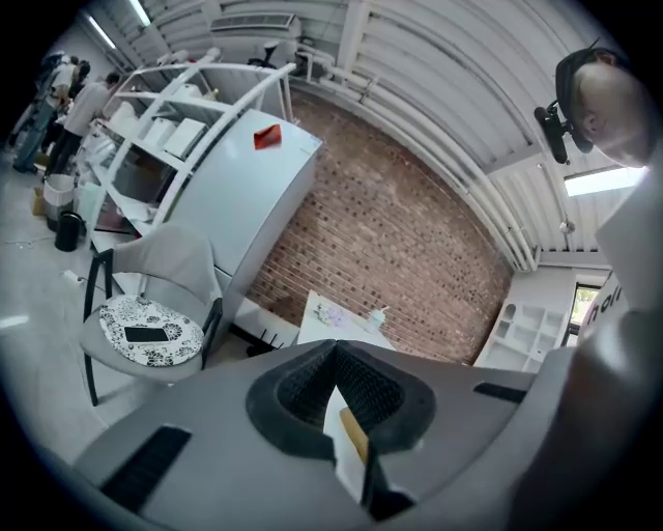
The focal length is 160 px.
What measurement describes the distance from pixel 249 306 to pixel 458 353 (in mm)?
2768

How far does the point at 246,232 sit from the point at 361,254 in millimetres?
1010

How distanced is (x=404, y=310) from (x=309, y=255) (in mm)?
1138

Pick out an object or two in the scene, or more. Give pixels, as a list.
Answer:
- dark phone (148, 334)

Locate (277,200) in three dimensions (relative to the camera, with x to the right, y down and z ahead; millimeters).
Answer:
(-278, -306, 718)

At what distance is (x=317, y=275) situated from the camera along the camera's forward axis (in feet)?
4.560

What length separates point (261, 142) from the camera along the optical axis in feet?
2.200

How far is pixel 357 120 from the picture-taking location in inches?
54.35

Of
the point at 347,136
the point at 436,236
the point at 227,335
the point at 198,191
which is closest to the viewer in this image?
the point at 198,191

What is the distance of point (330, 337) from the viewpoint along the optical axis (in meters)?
0.577

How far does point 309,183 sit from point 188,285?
3.299 ft

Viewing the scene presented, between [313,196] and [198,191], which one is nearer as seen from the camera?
[198,191]

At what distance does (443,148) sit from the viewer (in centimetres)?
121.1

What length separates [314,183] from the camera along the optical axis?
4.423 ft

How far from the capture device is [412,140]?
1.289 metres

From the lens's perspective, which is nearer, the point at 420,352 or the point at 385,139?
the point at 385,139

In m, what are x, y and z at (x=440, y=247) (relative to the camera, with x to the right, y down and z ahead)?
(1.218, -0.176, 1.580)

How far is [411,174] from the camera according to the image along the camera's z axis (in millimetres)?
1492
